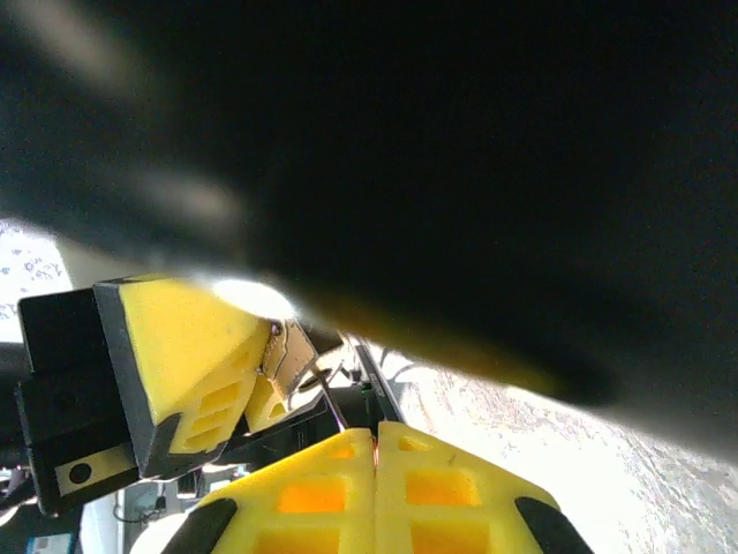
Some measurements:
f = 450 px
### How far away from the viewer does the spot at pixel (388, 395) sit?
414 mm

### Depth to the spot at pixel (580, 453), please.
157 mm

### Work out how far the spot at pixel (242, 406) is from the spot at pixel (251, 309).
40 mm

### Find which of the spot at pixel (44, 267) and the spot at pixel (242, 406) lies farther from the camera.
The spot at pixel (44, 267)

### Tell me if the spot at pixel (251, 309) is nearer to the camera than 200 mm.
Yes

### At what distance from the camera does the spot at pixel (93, 421) appear?
141 mm

### Check whether the distance from the camera to the spot at pixel (624, 429) is below 80 mm.
No

